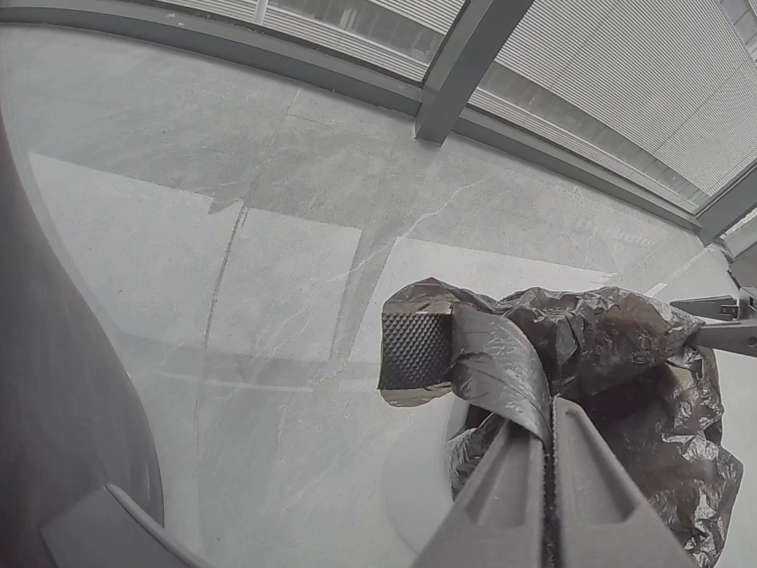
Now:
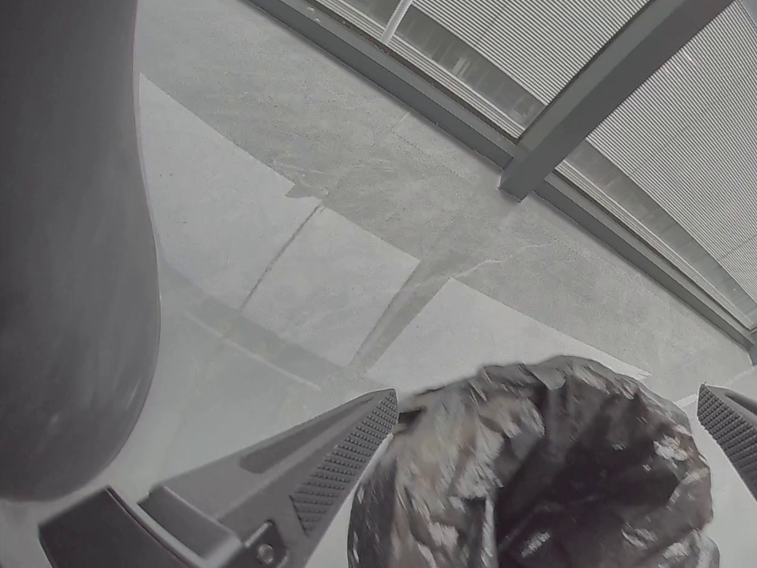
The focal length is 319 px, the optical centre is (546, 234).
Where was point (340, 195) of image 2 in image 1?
[257, 198]
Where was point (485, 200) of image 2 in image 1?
[405, 155]
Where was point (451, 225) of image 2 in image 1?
[378, 189]
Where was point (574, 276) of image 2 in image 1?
[515, 203]
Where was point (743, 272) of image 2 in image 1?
[679, 161]
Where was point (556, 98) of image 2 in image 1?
[454, 25]
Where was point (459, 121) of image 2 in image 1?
[357, 78]
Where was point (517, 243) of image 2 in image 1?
[449, 187]
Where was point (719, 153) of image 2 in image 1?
[634, 49]
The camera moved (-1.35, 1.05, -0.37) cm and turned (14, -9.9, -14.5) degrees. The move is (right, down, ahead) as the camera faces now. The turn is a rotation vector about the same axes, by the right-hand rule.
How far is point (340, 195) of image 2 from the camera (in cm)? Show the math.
Same point in image 1: (257, 198)
Lens distortion: too large to triangulate
Depth: about 41.5 cm
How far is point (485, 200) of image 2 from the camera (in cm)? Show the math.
Same point in image 1: (405, 155)
Lens distortion: too large to triangulate
Depth: about 65.1 cm
